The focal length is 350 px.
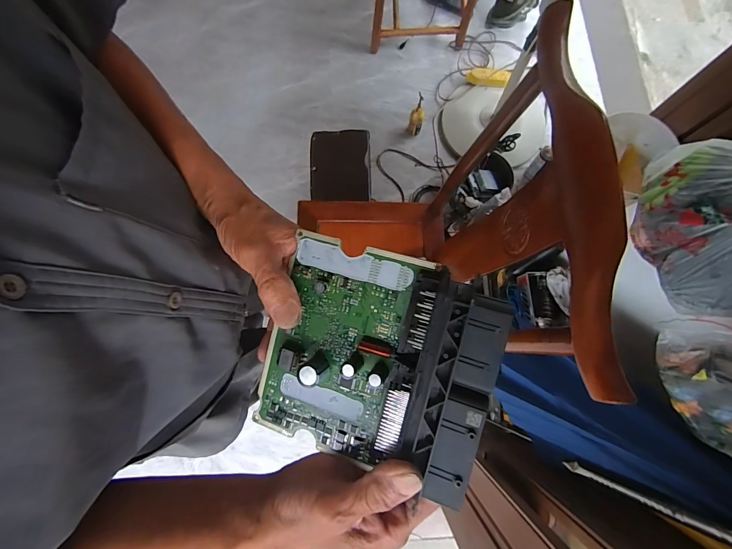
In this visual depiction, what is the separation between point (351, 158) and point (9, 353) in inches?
43.09

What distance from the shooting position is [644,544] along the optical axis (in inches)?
21.32

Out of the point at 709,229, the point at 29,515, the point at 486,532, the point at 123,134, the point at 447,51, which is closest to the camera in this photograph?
the point at 29,515

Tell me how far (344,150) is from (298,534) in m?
1.103

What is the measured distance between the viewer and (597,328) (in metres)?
0.385

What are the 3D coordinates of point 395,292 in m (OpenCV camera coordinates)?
(0.022, 0.013, 0.257)

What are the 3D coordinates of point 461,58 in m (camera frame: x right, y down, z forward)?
(0.421, -0.958, 1.516)

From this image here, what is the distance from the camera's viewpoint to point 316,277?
0.273 metres

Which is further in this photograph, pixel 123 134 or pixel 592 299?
pixel 592 299

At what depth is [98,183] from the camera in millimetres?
203

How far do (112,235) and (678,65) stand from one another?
7.772 ft

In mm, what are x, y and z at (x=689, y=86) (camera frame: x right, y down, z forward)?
(996, -579, 1055)

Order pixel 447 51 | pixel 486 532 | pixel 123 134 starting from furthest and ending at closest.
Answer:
pixel 447 51 > pixel 486 532 > pixel 123 134

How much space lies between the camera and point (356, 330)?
0.873ft

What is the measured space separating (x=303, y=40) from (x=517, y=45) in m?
0.951

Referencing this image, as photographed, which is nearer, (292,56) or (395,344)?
(395,344)

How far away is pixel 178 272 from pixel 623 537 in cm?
75.1

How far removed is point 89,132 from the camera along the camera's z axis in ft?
0.651

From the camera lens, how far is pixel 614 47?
1642 mm

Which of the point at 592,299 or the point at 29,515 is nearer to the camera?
the point at 29,515

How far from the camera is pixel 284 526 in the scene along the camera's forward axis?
0.245 meters

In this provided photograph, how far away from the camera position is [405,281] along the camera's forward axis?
25.5 centimetres

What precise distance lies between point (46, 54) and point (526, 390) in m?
0.906
